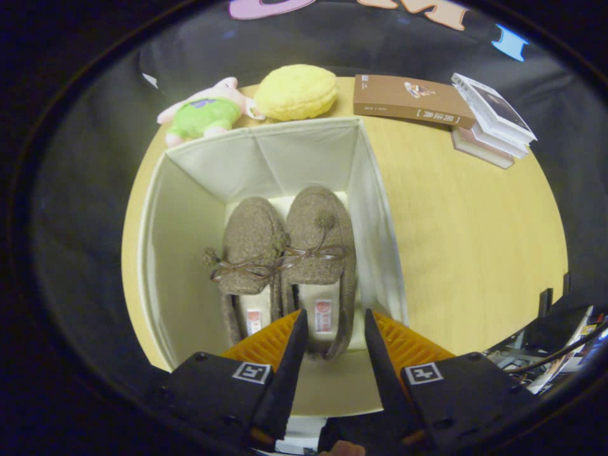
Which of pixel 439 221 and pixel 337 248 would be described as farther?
pixel 439 221

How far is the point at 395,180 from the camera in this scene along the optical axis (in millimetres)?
319

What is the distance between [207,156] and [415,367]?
0.810 ft

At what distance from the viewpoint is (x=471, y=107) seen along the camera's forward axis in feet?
0.930

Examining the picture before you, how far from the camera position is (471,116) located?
266mm

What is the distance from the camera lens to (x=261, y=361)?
0.080 meters

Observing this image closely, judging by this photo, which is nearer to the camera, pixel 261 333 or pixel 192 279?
pixel 261 333

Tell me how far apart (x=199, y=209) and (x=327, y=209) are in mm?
163

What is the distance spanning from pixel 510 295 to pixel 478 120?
0.439 metres

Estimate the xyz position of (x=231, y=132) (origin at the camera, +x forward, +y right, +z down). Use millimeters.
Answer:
(161, -70, -98)

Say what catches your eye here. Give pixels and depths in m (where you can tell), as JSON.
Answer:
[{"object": "yellow round cushion", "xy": [296, 92], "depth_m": 0.287}, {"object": "white fabric storage box", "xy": [372, 208]}, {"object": "brown book", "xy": [409, 97], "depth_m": 0.312}]

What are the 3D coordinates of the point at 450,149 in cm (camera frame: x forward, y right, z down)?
(32.9, 29.7, -20.0)

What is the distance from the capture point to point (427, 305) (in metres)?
0.257

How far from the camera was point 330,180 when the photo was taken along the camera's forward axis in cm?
25.5

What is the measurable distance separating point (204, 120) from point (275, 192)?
8.81 inches

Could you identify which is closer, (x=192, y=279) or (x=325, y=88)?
(x=192, y=279)

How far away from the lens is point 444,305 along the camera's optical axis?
25.1cm

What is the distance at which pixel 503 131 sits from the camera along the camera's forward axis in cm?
24.5
